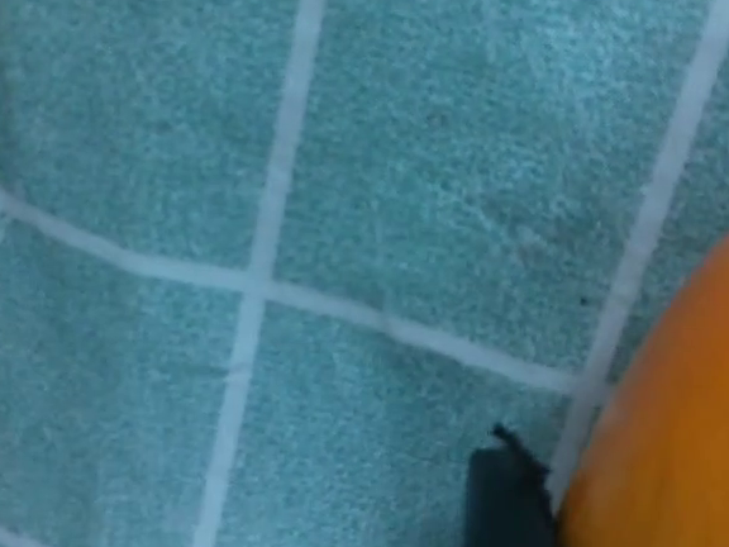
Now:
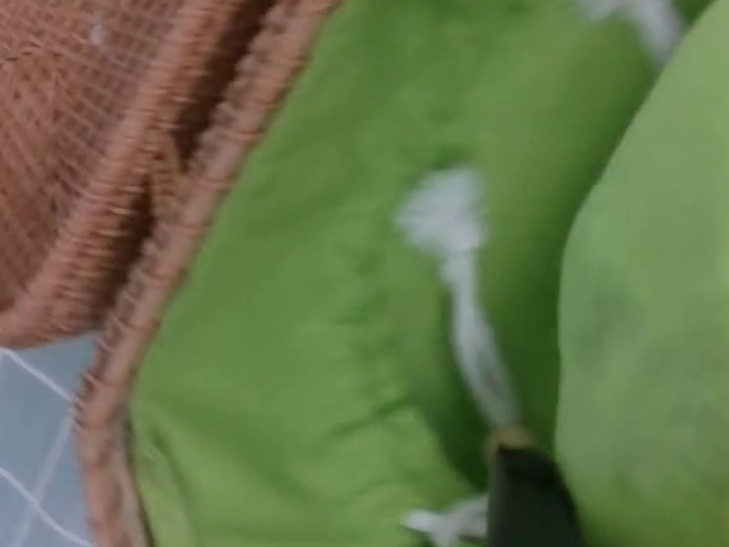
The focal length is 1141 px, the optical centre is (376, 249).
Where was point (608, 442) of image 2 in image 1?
moved
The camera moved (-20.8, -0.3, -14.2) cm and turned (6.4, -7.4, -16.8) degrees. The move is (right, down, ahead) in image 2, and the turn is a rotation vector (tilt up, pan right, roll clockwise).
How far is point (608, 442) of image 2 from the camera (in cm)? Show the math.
Match in image 1: it moved, so can't triangulate
Depth: about 9.8 cm
